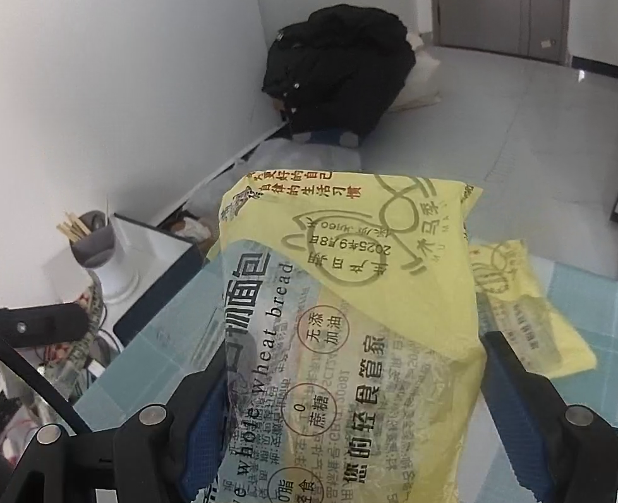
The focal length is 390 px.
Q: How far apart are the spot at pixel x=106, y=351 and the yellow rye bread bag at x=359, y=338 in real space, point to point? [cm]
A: Approx. 74.0 cm
